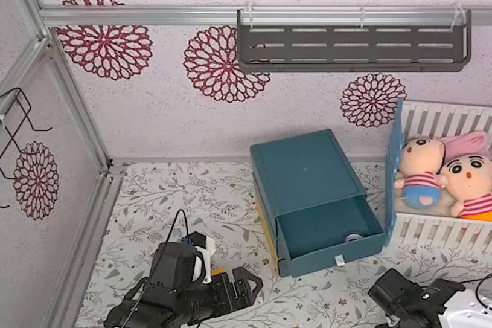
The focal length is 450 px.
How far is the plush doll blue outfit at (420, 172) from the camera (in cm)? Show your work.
Opposite edges: (417, 208), (423, 136)
True size ~ 17.1 cm
Size in the image = sqrt((423 - 417)**2 + (208 - 136)**2) = 72 px
Distance from the camera = focal length * true size / size in the image = 450 * 17.1 / 72 = 106.9 cm
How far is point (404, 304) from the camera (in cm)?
69.6
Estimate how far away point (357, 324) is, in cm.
93.9
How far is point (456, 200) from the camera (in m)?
1.04
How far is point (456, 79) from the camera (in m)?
1.11
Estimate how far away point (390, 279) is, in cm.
71.6
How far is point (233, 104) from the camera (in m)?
1.16
